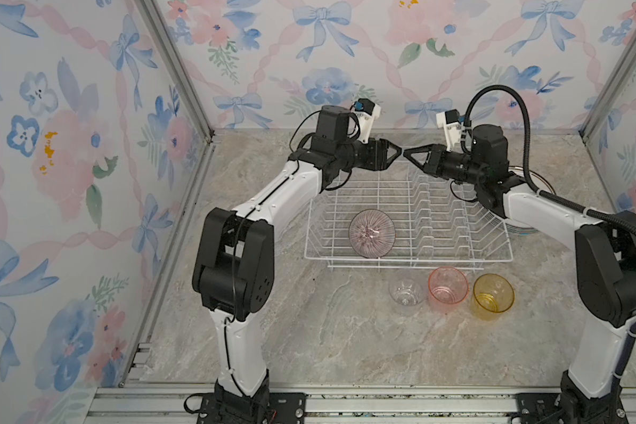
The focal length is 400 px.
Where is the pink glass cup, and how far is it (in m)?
(447, 290), 0.906 m
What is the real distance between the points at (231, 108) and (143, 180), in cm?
36.8
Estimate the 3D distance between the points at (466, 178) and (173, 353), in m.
0.705
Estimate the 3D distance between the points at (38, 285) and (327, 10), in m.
0.791
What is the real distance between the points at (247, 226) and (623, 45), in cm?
104.4
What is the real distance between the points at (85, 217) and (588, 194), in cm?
117.2
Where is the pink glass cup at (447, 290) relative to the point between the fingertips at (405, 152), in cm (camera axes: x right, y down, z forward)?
9.7, 31.3, 1.4
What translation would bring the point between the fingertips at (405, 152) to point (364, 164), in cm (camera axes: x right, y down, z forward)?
-9.0, 2.8, -4.9
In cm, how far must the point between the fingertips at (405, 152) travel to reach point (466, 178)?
15.6
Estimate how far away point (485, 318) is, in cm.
87.0
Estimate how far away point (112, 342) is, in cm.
82.8
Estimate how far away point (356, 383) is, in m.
0.800
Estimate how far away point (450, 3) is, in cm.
95.2
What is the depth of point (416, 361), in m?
0.820
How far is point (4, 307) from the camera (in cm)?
57.7
